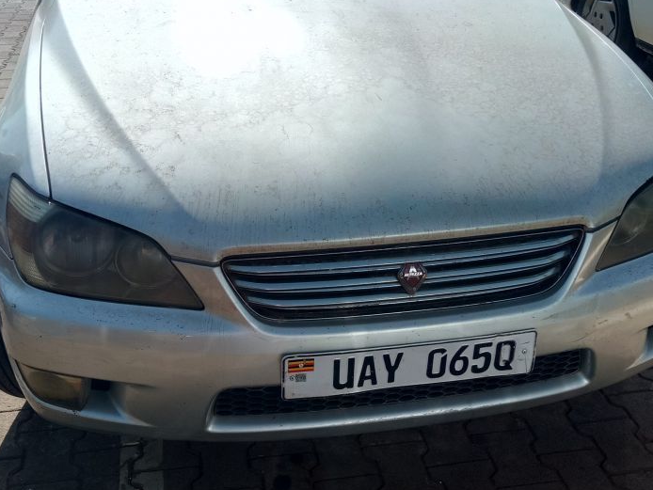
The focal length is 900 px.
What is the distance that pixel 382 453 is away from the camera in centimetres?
264

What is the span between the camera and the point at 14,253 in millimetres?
2098

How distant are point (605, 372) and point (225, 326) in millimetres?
967

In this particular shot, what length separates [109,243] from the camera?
79.9 inches

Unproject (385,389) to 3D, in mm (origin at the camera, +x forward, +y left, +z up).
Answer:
(2120, -139, -342)

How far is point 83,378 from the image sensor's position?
2.06 metres

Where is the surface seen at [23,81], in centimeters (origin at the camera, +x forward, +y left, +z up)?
(251, 85, 46)

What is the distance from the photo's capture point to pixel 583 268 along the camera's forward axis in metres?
2.13

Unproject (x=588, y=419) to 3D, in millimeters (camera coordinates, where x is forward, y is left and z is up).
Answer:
(2774, -807, -539)

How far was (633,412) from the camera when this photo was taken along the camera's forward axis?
2.80 m

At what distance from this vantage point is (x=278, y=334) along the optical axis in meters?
1.99

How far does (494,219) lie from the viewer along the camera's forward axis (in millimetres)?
2068

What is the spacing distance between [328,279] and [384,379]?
0.26 metres

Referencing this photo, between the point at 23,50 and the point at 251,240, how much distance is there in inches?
51.9

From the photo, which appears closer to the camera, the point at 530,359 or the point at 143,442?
the point at 530,359

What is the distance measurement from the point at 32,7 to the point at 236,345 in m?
7.61

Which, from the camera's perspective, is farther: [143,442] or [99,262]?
[143,442]

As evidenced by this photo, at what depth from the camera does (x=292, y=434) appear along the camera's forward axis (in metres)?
2.11

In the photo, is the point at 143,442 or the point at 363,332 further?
the point at 143,442

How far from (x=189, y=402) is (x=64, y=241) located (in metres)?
0.46

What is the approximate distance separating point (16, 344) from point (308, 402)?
684 millimetres
